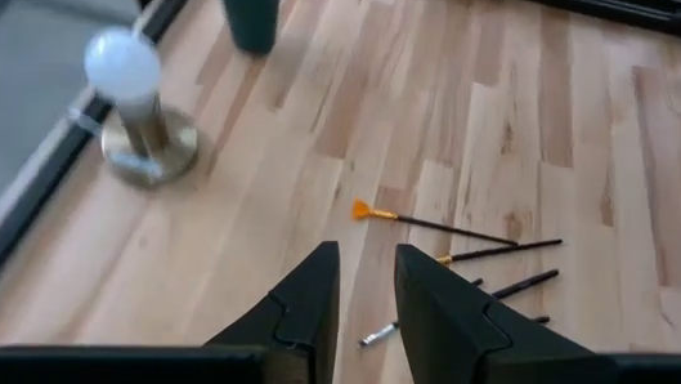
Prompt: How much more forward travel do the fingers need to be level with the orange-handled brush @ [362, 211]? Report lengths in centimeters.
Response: 31.5 cm

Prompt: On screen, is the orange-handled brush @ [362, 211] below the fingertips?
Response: no

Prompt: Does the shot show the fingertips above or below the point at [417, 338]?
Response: above

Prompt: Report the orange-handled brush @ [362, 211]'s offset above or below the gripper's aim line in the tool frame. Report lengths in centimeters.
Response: down by 11.0 cm

